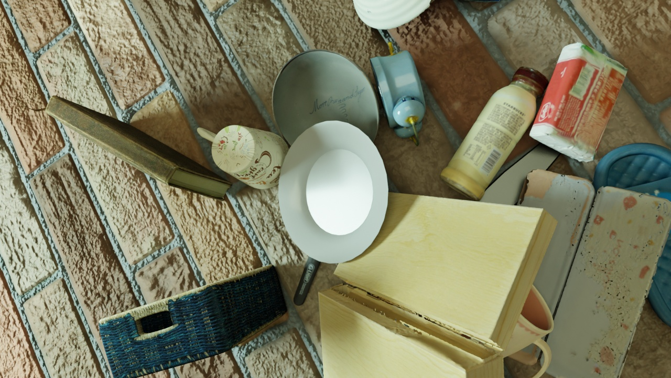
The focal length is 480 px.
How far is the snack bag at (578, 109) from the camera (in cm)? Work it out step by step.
Endpoints: (598, 51), (558, 152)
Real size ≈ 12.3 cm
Apparent size = sqrt((598 - 558)^2 + (152 - 51)^2) = 109 px
Distance = focal length * real size / apparent size = 480 * 12.3 / 109 = 54.2 cm
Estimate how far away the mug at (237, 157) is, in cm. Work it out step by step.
Endpoints: (197, 129), (285, 156)
Real size ≈ 12.1 cm
Apparent size = sqrt((285 - 197)^2 + (156 - 129)^2) = 92 px
Distance = focal length * real size / apparent size = 480 * 12.1 / 92 = 63.1 cm
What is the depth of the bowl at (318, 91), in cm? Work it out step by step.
Endpoints: (272, 102), (378, 103)
Real size ≈ 13.5 cm
Apparent size = sqrt((378 - 272)^2 + (103 - 102)^2) = 106 px
Distance = focal length * real size / apparent size = 480 * 13.5 / 106 = 61.1 cm
